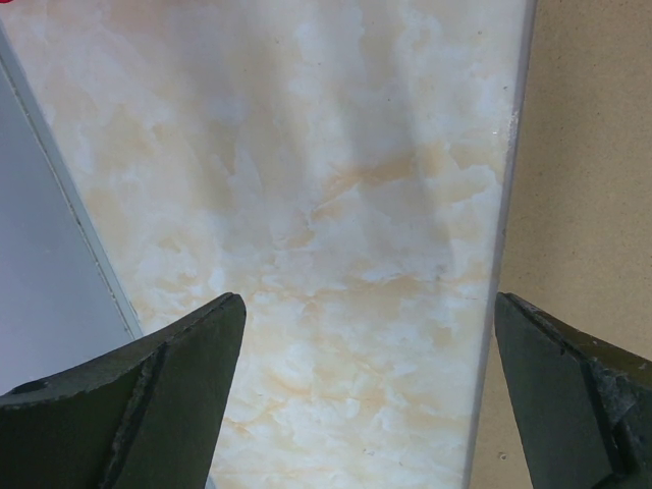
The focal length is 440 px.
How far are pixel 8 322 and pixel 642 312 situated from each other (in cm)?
29.0

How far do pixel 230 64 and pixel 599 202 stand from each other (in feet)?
0.498

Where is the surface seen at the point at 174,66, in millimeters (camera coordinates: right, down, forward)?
(-61, -72, 185)

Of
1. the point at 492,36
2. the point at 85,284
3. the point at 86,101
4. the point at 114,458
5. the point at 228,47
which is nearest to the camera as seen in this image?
the point at 114,458

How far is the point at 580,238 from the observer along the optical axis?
0.161 meters

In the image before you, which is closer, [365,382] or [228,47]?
[228,47]

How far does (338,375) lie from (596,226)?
134 mm

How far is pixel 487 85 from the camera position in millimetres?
153

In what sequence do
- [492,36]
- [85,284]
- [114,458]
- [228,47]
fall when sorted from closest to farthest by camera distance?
[114,458]
[492,36]
[228,47]
[85,284]

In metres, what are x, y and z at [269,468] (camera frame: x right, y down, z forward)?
(-0.032, 0.129, 0.256)

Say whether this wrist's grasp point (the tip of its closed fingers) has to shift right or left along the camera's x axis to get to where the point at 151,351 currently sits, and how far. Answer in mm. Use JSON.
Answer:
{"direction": "left", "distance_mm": 51}

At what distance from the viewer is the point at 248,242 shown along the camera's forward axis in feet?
0.675

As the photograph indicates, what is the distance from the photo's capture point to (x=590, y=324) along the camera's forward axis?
6.76 inches

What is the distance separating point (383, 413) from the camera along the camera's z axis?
0.219 m

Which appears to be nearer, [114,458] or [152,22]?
[114,458]

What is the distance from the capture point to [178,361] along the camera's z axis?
0.333 ft

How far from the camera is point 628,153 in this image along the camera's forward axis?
0.480 feet

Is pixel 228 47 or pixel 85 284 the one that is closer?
pixel 228 47

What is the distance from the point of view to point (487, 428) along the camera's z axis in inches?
8.04

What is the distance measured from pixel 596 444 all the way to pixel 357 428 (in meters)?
0.163

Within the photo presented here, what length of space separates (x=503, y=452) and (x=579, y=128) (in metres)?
0.155

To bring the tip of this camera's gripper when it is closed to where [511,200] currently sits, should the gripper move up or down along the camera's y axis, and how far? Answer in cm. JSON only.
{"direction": "up", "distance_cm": 3.6}

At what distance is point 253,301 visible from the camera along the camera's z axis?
216mm

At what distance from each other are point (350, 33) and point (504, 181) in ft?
0.262

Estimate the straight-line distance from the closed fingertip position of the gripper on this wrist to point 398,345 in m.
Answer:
0.063

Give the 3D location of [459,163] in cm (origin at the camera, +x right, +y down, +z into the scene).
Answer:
(5.2, -3.1, 16.5)

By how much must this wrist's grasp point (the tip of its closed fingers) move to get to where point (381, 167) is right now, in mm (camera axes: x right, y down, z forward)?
(8, -50, 26)
